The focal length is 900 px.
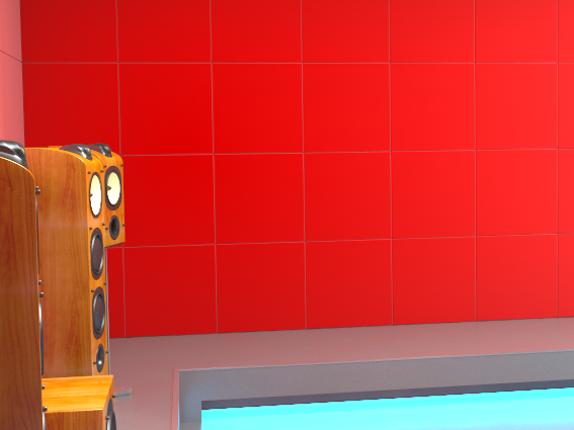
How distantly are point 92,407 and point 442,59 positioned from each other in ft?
10.9

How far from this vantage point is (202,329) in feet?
16.5

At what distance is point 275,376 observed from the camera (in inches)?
168

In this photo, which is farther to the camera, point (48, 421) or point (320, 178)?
point (320, 178)

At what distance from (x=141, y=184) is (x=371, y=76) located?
1.41 metres

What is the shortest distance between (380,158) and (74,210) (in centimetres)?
237

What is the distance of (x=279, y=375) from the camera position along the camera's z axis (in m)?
4.28

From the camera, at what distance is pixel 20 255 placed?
166cm

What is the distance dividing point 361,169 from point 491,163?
765 mm

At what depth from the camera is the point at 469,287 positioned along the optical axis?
204 inches

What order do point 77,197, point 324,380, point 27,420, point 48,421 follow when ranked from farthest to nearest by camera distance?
point 324,380, point 77,197, point 48,421, point 27,420

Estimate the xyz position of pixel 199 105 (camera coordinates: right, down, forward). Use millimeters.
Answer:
(-476, -600, 4937)

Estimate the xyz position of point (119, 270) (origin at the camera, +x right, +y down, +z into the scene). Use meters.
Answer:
(-0.91, 0.30, 4.95)

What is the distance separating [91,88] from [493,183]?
2.32 m

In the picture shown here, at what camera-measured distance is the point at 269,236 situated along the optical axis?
503 cm

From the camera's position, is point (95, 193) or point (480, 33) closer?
point (95, 193)

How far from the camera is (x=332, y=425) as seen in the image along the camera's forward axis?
4141 millimetres

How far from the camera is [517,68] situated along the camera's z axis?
512 centimetres

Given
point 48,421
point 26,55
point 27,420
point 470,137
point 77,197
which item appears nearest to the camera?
point 27,420

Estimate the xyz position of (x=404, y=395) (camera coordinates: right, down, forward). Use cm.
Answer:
(60, 92, 457)

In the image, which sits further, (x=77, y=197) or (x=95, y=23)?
(x=95, y=23)

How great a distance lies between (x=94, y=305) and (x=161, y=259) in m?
1.84

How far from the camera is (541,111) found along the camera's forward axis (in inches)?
203
